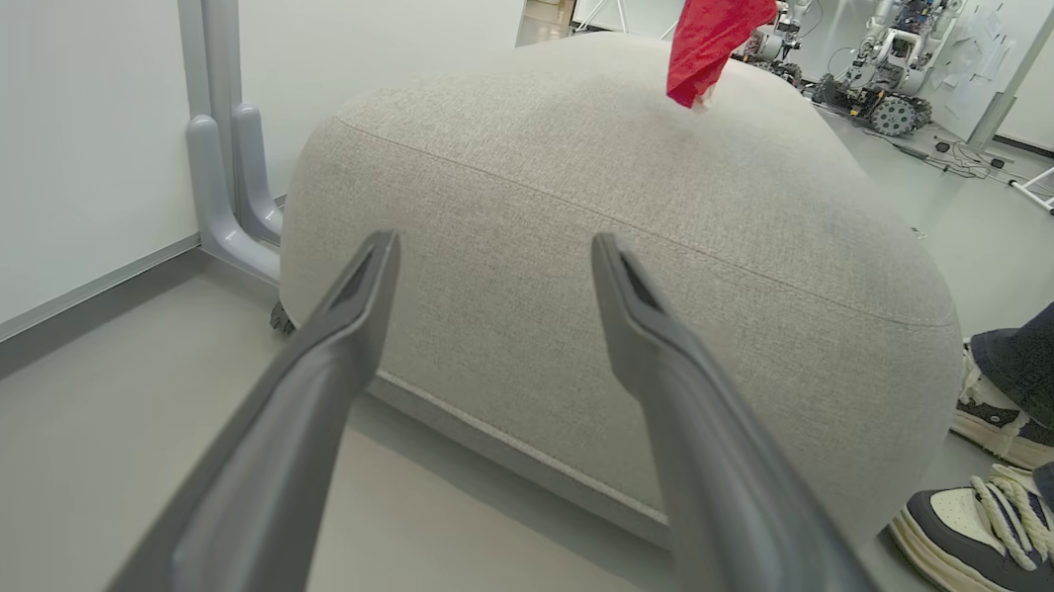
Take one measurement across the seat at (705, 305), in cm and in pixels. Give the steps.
True span ~ 53.0 cm
Endpoints: (334, 113), (947, 431)
Span in the image = sqrt((947 - 334)**2 + (431 - 113)**2) = 691 px
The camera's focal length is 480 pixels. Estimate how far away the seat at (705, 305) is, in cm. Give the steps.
Distance = focal length * true span / span in the image = 480 * 53.0 / 691 = 36.8 cm
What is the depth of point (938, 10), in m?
2.602
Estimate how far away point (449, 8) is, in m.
1.016
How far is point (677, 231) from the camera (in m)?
0.341
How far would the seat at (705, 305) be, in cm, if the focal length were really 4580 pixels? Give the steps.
Distance = focal length * true span / span in the image = 4580 * 53.0 / 691 = 351.3 cm
